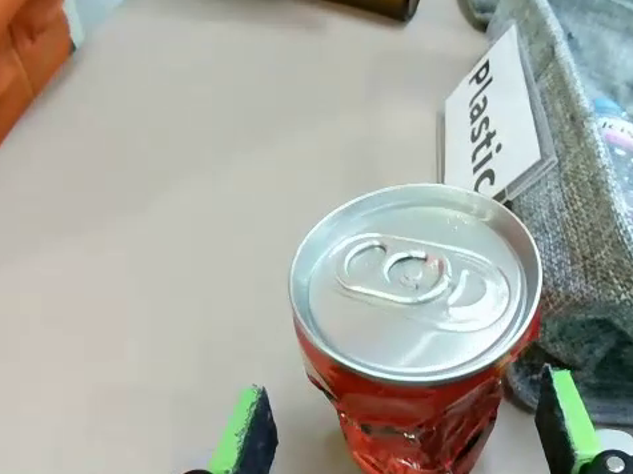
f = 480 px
farther one between pixel 613,412 and pixel 149,57 = pixel 149,57
pixel 32,215 / pixel 105,336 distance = 9.7 centimetres
the red can at 415,337 distance to camera = 8.6 centimetres
3D dist pixel 600,131 to the red can at 415,337 = 12.1 centimetres
pixel 181,76 compared to pixel 600,131, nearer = pixel 600,131
spatial distance pixel 181,76 to pixel 496,293 = 29.5 centimetres
Distance (pixel 149,57, pixel 613,412) = 37.7 centimetres
pixel 496,293 distance from lens = 9.0 centimetres
